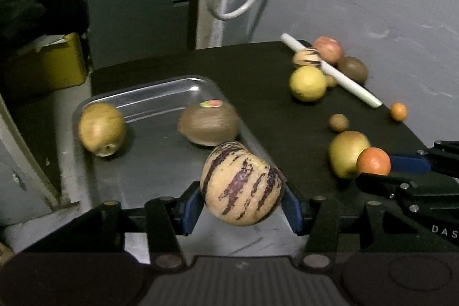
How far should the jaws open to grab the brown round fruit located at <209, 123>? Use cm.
About 7.0 cm
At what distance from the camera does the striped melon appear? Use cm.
About 13.0 cm
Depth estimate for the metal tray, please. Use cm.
About 25.9 cm
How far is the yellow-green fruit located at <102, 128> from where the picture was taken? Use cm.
About 23.4 cm
